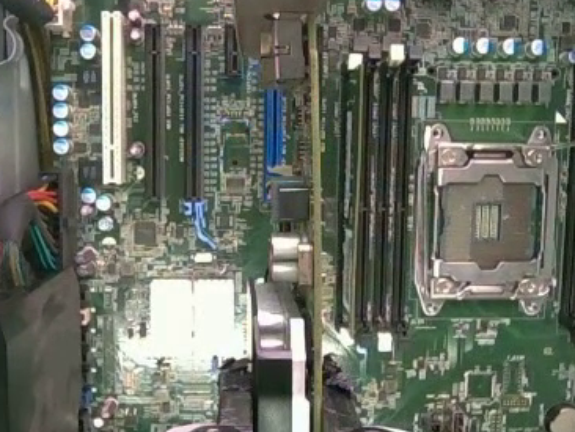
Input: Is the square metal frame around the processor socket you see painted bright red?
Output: No, it's silver.
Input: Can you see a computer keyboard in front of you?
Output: No, there's no keyboard.
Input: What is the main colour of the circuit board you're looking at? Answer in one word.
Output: Green
Input: How far from the motherboard at (490, 52) is the spot at pixel (563, 175)? [millimetres]
Output: 77 millimeters.
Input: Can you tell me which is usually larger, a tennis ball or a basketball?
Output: A basketball.
